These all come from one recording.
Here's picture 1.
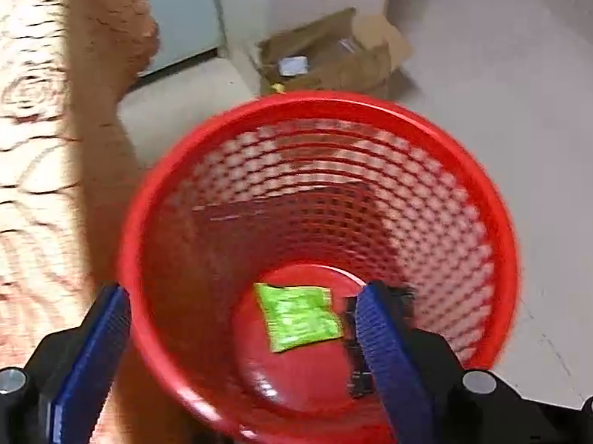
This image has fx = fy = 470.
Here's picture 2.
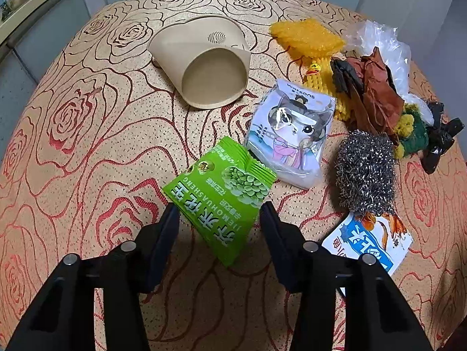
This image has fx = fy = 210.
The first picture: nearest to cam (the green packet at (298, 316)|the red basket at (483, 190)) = the red basket
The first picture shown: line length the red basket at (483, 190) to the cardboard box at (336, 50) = 78.6 centimetres
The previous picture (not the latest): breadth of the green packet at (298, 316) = 5.7 centimetres
